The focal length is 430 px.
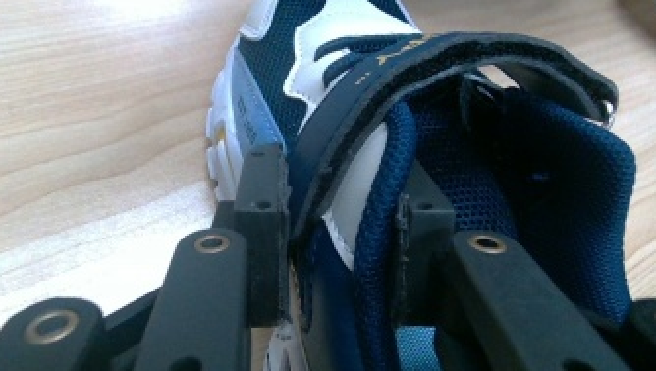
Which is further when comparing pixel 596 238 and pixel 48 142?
pixel 48 142

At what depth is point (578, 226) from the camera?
0.112 m

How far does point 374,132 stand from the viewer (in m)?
0.093

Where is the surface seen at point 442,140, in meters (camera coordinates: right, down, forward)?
(0.035, -0.014, 0.134)

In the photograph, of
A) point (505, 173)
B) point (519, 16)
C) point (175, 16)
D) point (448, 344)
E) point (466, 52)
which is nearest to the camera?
point (448, 344)

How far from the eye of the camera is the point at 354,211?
90 millimetres

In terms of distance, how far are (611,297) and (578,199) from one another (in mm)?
24

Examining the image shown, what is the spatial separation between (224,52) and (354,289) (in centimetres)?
15.5

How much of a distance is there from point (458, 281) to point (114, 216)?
0.416 ft

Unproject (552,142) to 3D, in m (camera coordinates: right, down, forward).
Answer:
(0.058, -0.011, 0.113)

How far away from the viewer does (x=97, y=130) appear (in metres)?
0.164

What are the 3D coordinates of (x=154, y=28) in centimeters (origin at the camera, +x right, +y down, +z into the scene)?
(-8.3, -7.5, 19.7)

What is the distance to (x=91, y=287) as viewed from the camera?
13.8cm

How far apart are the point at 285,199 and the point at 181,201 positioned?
0.084 m

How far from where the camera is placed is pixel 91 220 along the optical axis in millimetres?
147

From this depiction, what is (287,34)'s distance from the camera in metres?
0.158

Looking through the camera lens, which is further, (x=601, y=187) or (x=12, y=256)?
(x=12, y=256)

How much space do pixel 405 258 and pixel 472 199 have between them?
0.055 metres

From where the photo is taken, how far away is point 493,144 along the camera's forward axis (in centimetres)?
13.4

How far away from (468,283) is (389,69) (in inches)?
1.87

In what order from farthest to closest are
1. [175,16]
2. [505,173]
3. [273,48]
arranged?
[175,16]
[273,48]
[505,173]

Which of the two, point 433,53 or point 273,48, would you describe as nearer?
point 433,53

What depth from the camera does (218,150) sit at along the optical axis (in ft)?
0.516
